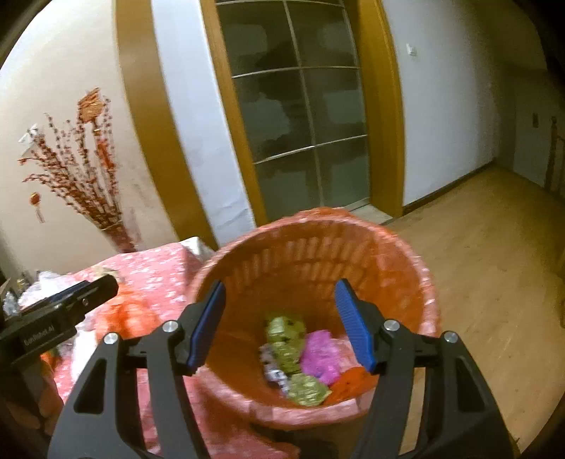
[INFO] the point at 254,81 depth value: 0.959 metres
[INFO] camera depth of the point at 261,317: 0.354 metres
[INFO] more distant of the point at 458,307 / the point at 434,113: the point at 434,113
[INFO] distance from camera to the point at 305,285: 0.383 metres
[INFO] closer to viewer the point at 295,141 vs the point at 193,110: the point at 193,110
[INFO] Distance (the point at 305,285, the point at 295,141): 1.041 metres
[INFO] estimated 3D distance, the point at 254,81 to the point at 193,110: 0.468 metres
[INFO] Euclidean the point at 261,317–the point at 458,307: 1.015 metres
